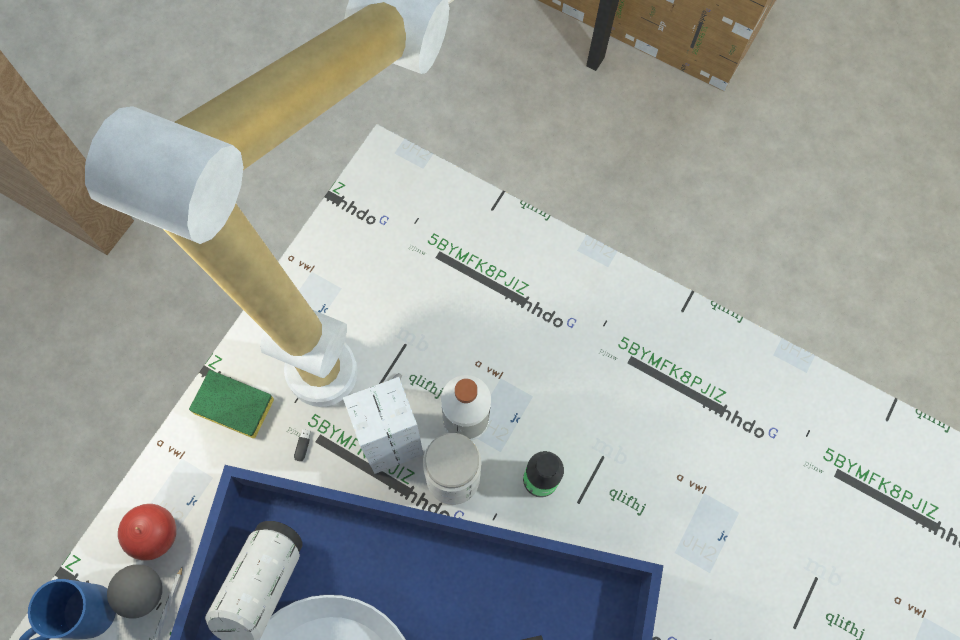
At what distance from the camera does the spot at (452, 570) appear?
Options: 0.64m | 1.28m | 2.58m

1.28m

The sponge at (231, 404) to the spot at (263, 394), how far?
Options: 0.05m | 0.03m

0.05m

Camera distance of the sponge at (231, 404)?
Options: 0.62m | 1.33m

1.33m

distance camera the jar at (452, 468)
Options: 0.81m | 1.18m

1.18m

how far is the spot at (867, 618) from the jar at (452, 468) in real life
Options: 1.02m | 0.61m | 2.81m | 1.69m

0.61m

